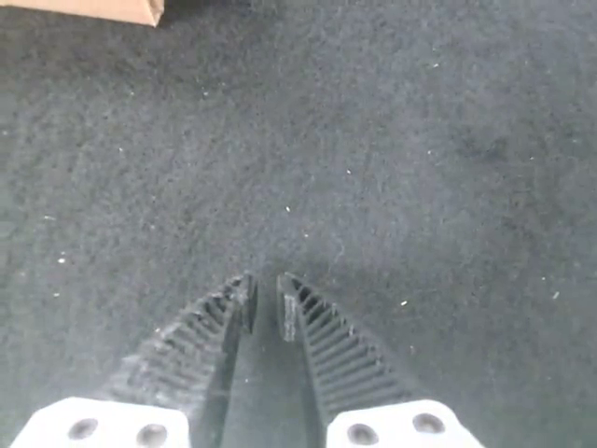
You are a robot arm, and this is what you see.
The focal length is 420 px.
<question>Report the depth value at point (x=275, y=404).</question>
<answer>roughly 13.4 cm</answer>
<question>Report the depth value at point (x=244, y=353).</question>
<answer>roughly 13.4 cm</answer>
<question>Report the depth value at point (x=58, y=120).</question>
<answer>roughly 14.2 cm</answer>
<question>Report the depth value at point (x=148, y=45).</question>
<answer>roughly 15.2 cm</answer>
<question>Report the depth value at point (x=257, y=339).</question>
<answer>roughly 13.5 cm</answer>
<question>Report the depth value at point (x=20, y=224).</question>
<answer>roughly 13.6 cm</answer>
